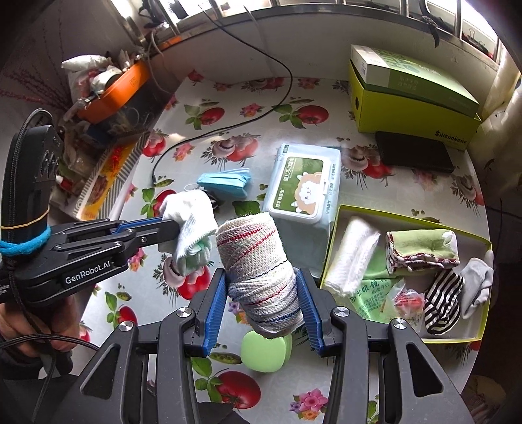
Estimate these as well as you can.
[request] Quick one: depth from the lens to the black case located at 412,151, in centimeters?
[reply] 26.6 cm
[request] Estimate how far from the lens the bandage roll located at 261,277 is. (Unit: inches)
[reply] 4.2 in
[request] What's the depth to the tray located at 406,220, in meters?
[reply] 0.211 m
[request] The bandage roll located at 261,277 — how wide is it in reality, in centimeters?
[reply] 4.0 cm
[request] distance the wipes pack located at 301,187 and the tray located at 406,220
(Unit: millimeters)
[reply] 148 mm
